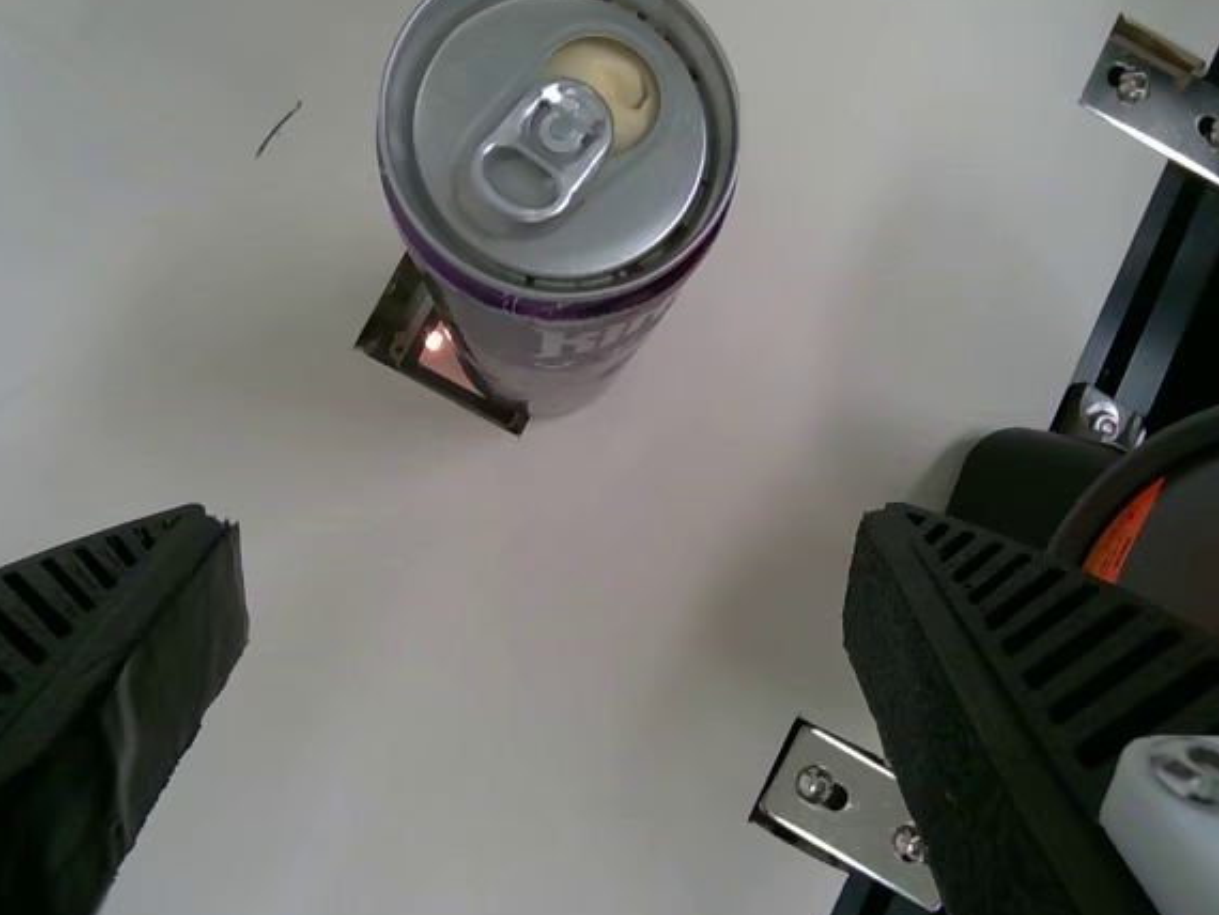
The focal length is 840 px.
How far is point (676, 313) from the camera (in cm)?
27.9
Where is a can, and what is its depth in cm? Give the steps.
Position in the image: (557, 127)
Opposite edges: (405, 242), (734, 87)
Span in pixels = sqrt((734 - 405)**2 + (242 - 87)**2) = 364 px
Physical span ~ 5.7 cm
Distance = focal length * physical span / span in pixels = 840 * 5.7 / 364 = 13.2 cm
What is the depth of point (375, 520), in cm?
26.6
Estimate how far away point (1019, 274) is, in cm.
29.1
